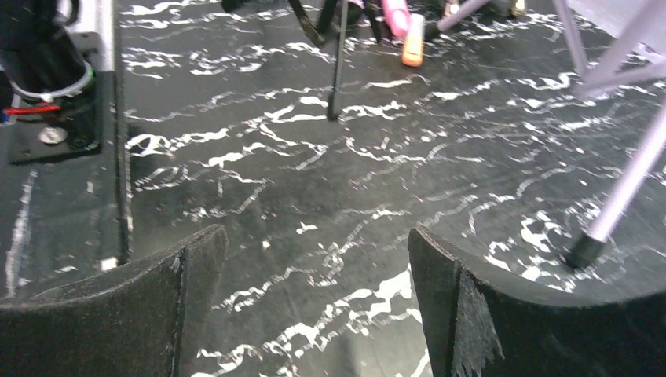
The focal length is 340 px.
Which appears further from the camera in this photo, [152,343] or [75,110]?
[75,110]

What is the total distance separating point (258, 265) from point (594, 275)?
0.895 ft

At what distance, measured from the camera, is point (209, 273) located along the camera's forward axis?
12.9 centimetres

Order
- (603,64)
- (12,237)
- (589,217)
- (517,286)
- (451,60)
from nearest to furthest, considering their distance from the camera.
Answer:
(517,286) < (12,237) < (589,217) < (603,64) < (451,60)

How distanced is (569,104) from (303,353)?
42.2 cm

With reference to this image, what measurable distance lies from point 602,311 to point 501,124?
379 millimetres

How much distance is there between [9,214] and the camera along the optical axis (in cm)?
25.9

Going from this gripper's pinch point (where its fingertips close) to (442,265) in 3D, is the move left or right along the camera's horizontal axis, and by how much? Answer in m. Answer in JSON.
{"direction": "right", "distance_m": 0.041}

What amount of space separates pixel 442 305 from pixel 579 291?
233 millimetres

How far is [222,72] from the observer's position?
388 mm

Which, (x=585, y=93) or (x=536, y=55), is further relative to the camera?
(x=536, y=55)

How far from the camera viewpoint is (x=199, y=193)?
288 mm

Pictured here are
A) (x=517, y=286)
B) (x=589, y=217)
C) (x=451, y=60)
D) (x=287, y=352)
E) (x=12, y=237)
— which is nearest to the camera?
(x=517, y=286)

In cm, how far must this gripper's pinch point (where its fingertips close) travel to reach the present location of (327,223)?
13.4

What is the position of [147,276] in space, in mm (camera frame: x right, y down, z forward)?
(-48, 22, 87)

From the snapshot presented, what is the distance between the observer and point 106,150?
309 millimetres

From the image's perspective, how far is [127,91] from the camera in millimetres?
356

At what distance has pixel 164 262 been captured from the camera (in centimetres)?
9.7

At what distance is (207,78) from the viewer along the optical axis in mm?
379

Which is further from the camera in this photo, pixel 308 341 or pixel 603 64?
pixel 603 64

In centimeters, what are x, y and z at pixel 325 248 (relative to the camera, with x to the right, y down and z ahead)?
(-0.6, 4.5, 26.9)

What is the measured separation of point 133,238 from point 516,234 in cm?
31.4

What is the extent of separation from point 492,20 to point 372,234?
44.2 cm

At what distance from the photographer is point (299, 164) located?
31.7 cm

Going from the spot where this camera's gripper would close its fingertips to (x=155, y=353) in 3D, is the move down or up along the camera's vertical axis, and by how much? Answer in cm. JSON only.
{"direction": "down", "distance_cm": 2.5}

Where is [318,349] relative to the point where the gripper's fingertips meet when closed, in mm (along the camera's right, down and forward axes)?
(-2, 87, 76)

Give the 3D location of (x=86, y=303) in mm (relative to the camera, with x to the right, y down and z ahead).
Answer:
(-48, 22, 65)
